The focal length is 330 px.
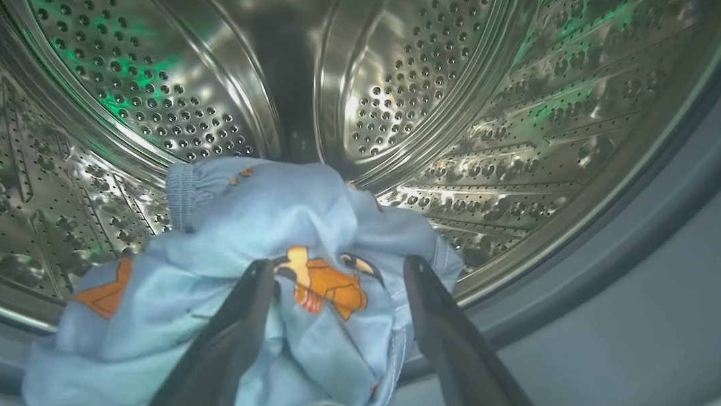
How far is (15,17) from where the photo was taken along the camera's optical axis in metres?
0.267

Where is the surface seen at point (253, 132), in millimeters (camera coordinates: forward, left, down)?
(384, 123, -82)

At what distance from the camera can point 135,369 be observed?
0.111 m

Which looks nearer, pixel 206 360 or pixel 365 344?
pixel 206 360

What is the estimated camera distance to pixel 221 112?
1.212ft

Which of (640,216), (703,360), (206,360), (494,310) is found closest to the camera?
(206,360)

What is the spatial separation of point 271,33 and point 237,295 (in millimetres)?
322

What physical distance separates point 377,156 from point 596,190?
0.289 m

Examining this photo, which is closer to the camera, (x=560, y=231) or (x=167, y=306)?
(x=167, y=306)

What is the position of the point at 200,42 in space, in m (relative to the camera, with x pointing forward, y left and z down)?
(0.331, 0.160, -0.161)

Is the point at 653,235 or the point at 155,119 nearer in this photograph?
the point at 653,235

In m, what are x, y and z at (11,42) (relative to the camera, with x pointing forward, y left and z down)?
(0.266, 0.301, -0.141)

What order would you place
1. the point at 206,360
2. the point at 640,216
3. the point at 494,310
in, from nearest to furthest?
the point at 206,360
the point at 640,216
the point at 494,310

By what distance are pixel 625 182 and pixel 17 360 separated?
253mm

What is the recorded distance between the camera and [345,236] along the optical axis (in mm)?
133

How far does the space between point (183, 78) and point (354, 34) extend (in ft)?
0.604

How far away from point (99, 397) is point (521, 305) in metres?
0.177

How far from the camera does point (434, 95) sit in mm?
384

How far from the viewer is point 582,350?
4.72 inches

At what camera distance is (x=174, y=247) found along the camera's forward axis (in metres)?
0.120

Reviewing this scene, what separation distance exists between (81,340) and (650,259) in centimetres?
21.5

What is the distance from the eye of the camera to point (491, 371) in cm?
6.3

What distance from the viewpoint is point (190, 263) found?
12.0cm
